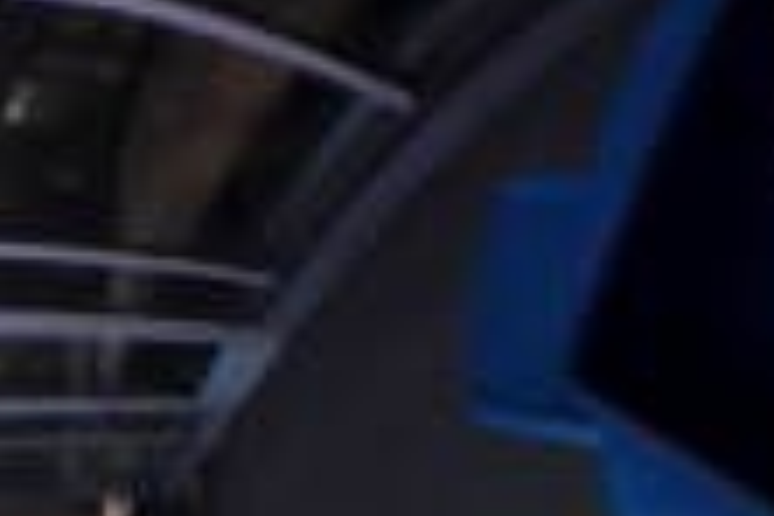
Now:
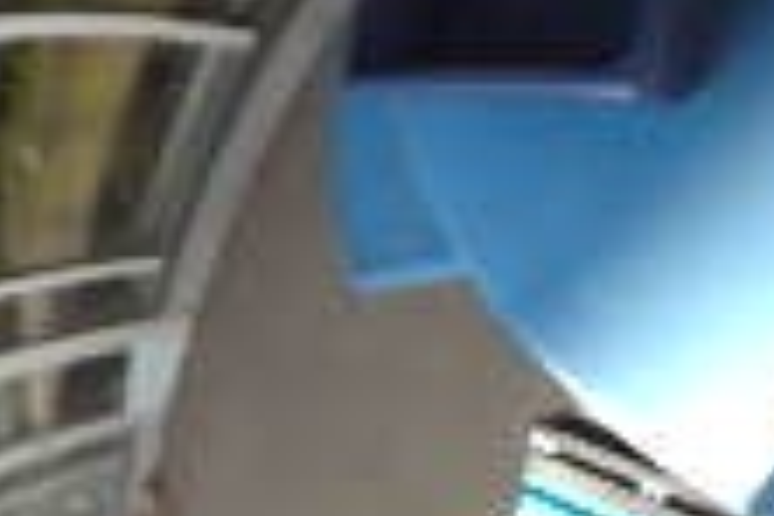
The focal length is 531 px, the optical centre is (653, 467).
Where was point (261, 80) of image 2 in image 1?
[411, 142]
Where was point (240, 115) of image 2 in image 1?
[383, 169]
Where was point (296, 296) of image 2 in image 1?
[397, 357]
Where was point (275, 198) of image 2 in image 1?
[398, 257]
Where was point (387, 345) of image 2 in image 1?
[475, 435]
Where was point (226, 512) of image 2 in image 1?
out of view
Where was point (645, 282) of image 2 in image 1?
out of view
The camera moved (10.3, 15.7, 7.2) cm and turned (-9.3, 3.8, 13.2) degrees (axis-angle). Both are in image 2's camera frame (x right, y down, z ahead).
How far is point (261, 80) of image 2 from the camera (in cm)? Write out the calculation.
Match in image 1: (411, 142)
Lens distortion: too large to triangulate
Depth: about 116.0 cm
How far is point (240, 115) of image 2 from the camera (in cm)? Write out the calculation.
Match in image 1: (383, 169)
Lens distortion: too large to triangulate
Depth: about 122.3 cm
